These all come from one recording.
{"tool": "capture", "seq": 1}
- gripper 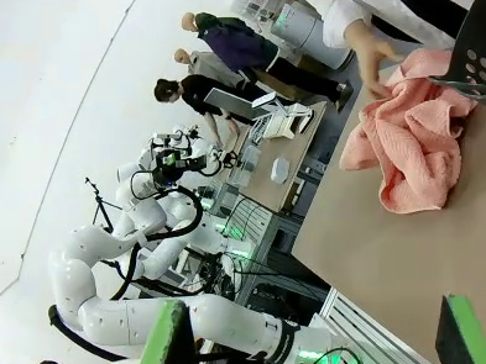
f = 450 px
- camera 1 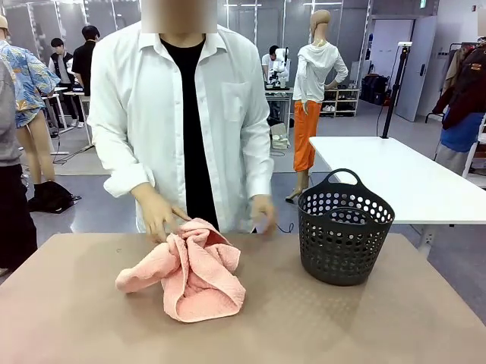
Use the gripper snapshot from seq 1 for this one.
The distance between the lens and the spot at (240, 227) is 2.79 m.
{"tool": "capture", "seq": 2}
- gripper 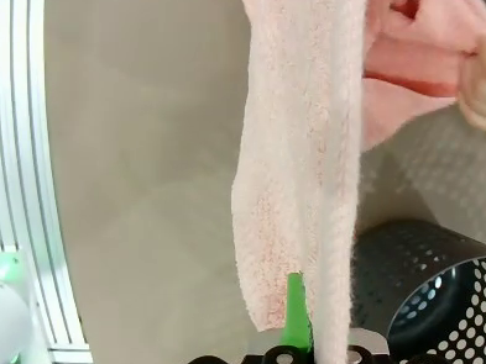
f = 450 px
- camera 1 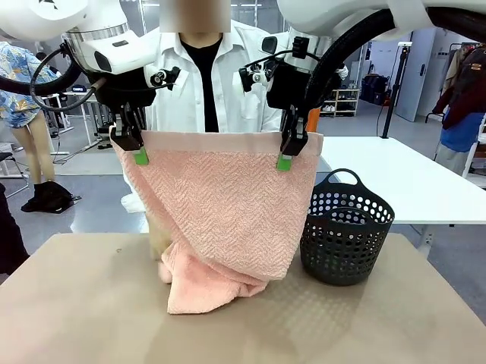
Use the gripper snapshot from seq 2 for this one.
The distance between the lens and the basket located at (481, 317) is 0.51 m.
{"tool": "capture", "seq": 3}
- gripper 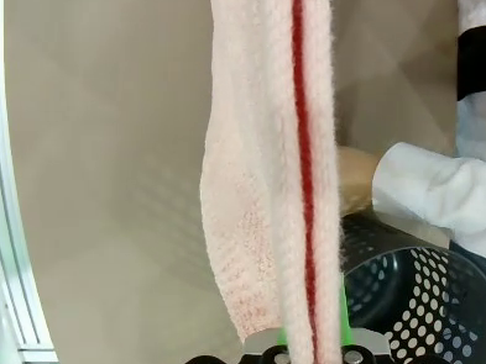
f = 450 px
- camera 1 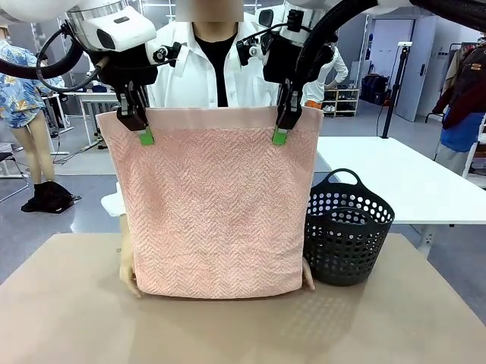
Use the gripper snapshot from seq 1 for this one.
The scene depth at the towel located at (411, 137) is 0.77 m.
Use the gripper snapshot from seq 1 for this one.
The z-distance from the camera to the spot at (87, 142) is 3.82 m.
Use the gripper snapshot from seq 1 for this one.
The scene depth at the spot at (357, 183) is 1.06 m.
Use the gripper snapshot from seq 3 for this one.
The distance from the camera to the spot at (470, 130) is 0.55 m.
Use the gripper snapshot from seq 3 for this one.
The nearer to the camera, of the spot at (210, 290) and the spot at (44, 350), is the spot at (210, 290).
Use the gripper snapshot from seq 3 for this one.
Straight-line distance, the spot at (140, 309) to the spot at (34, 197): 0.20 m.
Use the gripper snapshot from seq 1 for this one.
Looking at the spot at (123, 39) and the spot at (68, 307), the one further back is the spot at (123, 39).
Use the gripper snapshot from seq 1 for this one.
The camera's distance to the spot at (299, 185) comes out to 2.16 m.
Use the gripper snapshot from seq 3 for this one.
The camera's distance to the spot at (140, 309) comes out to 0.58 m.
